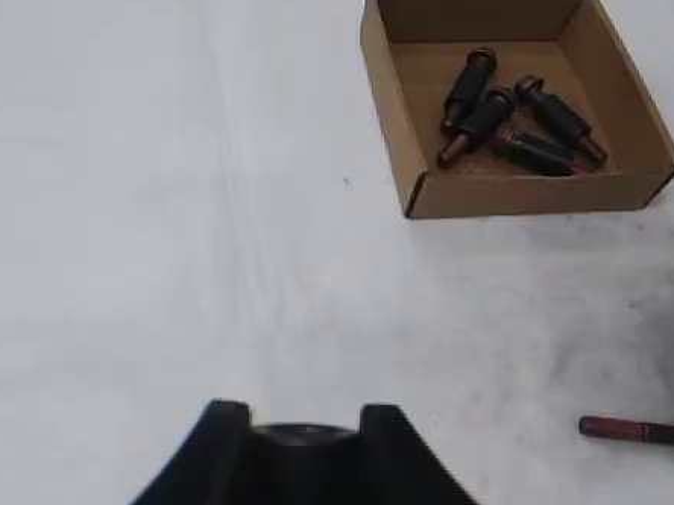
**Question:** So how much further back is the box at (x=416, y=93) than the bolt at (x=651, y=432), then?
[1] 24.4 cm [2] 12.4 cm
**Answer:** 2

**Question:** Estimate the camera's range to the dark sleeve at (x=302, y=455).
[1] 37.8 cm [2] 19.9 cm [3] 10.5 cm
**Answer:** 3

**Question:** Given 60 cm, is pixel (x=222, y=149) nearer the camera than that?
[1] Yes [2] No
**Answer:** 1

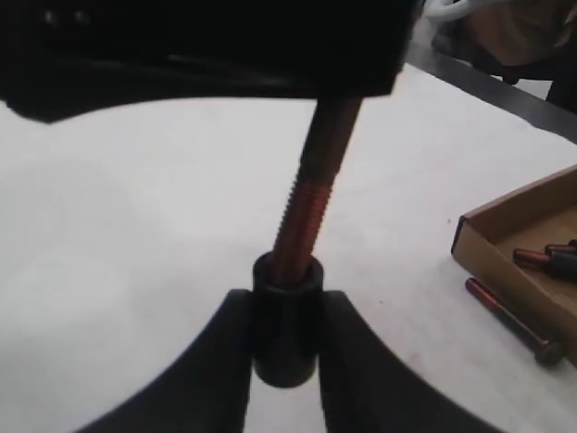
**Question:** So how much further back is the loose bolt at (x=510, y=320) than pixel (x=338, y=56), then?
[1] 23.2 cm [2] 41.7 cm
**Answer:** 1

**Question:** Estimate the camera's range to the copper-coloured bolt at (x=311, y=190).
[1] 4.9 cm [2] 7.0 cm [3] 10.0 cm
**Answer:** 3

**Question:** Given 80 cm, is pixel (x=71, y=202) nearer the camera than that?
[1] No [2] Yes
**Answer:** 2

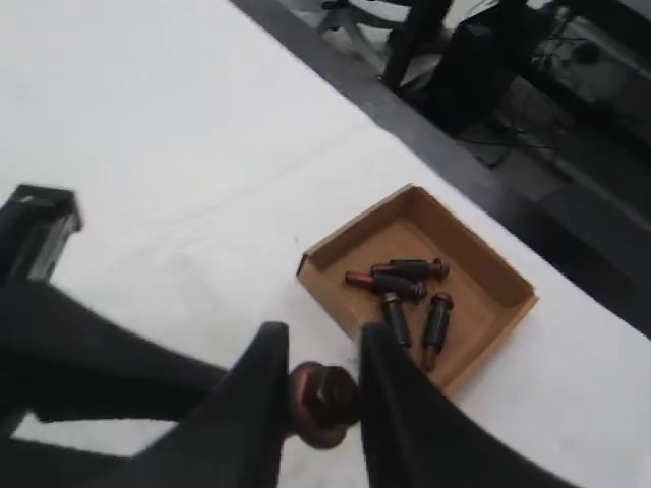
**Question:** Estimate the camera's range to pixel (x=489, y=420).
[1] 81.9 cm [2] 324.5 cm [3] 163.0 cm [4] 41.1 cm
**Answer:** 4

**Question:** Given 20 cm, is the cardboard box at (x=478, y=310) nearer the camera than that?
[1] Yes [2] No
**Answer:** 2

